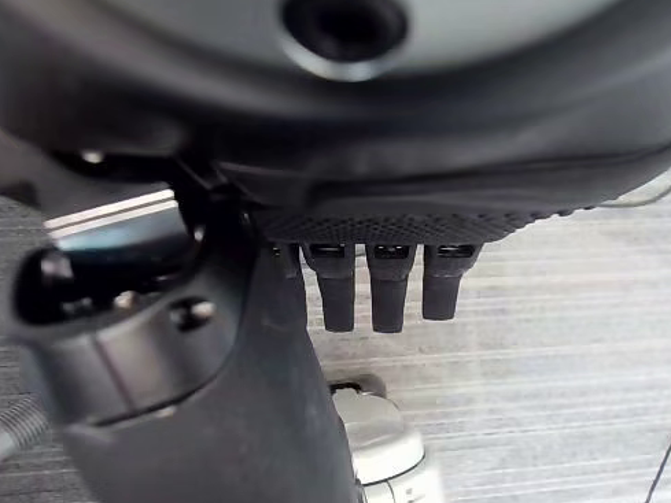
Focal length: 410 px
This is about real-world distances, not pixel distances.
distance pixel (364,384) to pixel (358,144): 57.4 centimetres.
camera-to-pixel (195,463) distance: 6.0 centimetres.
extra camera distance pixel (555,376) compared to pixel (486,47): 54.5 centimetres.
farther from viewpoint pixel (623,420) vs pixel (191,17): Pixel (623,420).
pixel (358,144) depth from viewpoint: 5.5 centimetres.
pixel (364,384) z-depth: 58.8 centimetres.
